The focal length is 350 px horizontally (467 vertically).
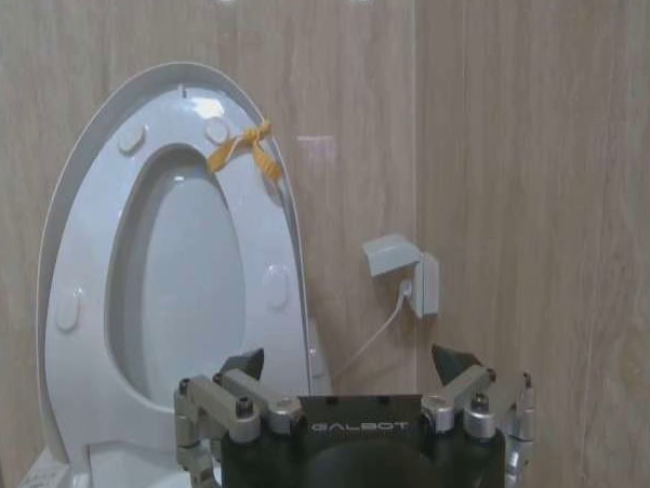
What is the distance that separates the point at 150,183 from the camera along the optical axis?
56.0 cm

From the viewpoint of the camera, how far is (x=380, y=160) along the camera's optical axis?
848 mm

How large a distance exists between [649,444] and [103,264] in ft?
2.149

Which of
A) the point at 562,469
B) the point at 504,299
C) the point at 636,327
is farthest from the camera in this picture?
the point at 504,299

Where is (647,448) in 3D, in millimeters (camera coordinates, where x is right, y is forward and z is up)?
(273, 281, -130)

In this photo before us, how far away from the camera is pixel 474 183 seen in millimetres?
563

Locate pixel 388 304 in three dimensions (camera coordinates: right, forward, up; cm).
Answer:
(16.1, 87.2, -11.3)

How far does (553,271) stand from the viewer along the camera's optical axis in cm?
38.8

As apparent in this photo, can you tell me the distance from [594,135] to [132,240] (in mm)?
610

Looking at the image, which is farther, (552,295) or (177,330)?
(177,330)

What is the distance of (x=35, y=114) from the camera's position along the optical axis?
0.779 metres

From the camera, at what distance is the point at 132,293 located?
55.1 centimetres

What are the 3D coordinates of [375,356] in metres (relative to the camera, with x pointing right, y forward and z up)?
(0.128, 0.867, -0.210)

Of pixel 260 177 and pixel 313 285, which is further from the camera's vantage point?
pixel 313 285

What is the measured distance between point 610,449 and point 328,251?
2.035 feet

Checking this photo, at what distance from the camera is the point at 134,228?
1.814ft

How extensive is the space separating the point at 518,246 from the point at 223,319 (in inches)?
17.63

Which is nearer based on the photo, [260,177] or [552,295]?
[552,295]

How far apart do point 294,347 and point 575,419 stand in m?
0.344

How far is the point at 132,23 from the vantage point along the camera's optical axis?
78.2 centimetres

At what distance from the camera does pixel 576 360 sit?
0.355 m

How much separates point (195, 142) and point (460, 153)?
44.7cm

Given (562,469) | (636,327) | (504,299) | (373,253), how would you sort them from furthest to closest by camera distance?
(373,253)
(504,299)
(562,469)
(636,327)
